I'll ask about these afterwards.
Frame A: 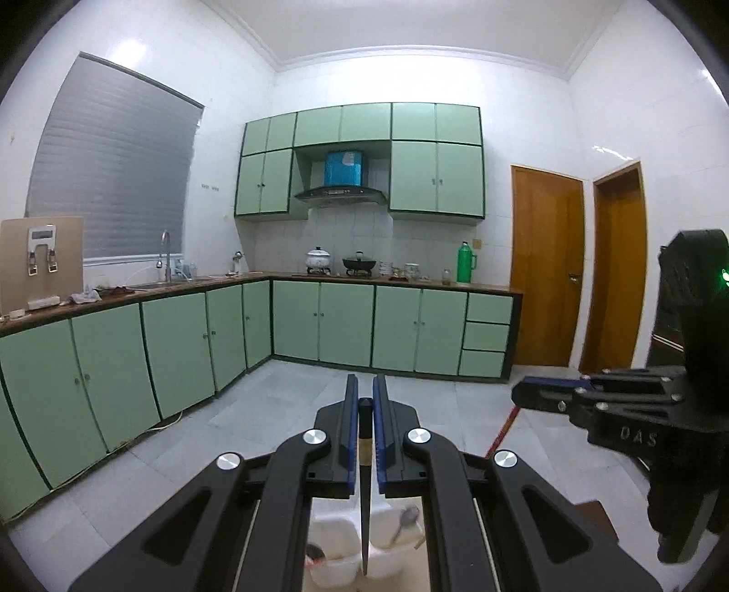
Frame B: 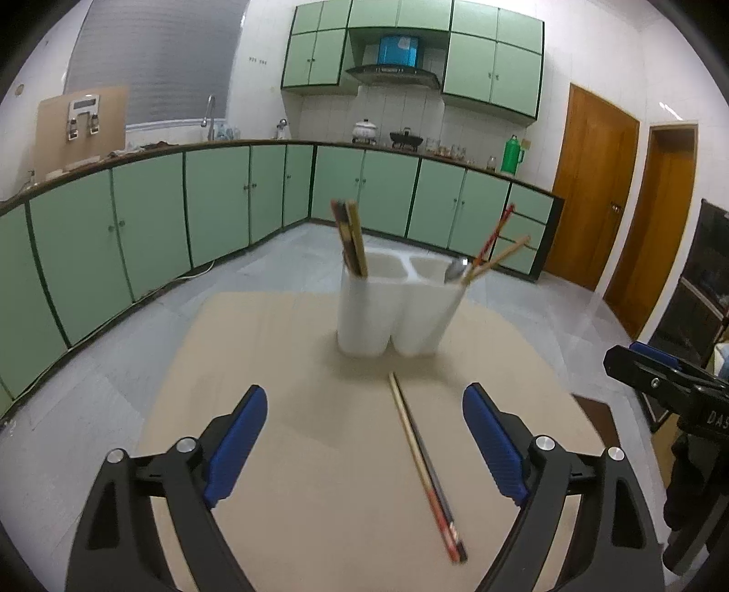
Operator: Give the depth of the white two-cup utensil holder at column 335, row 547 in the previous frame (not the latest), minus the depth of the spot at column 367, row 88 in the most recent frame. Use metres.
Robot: -1.88 m
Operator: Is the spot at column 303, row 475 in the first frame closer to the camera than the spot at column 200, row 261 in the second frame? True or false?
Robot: true
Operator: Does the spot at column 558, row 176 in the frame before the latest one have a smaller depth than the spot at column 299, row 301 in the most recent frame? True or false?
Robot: false
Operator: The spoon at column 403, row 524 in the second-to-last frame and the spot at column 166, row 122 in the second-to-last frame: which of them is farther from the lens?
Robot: the spot at column 166, row 122 in the second-to-last frame
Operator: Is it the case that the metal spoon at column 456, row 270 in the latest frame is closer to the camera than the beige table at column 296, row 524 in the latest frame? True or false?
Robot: false
